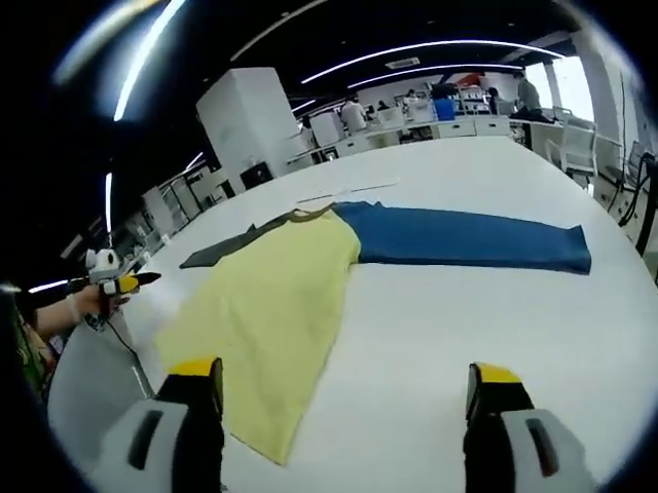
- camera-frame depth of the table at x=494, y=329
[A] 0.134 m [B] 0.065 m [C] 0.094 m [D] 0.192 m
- [A]
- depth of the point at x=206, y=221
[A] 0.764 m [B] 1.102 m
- [B]
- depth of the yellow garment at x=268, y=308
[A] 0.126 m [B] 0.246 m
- [B]
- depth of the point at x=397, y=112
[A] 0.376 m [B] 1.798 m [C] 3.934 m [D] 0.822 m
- [B]
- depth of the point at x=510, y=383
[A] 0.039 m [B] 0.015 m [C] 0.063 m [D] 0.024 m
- [C]
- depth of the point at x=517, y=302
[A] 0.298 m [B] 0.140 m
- [B]
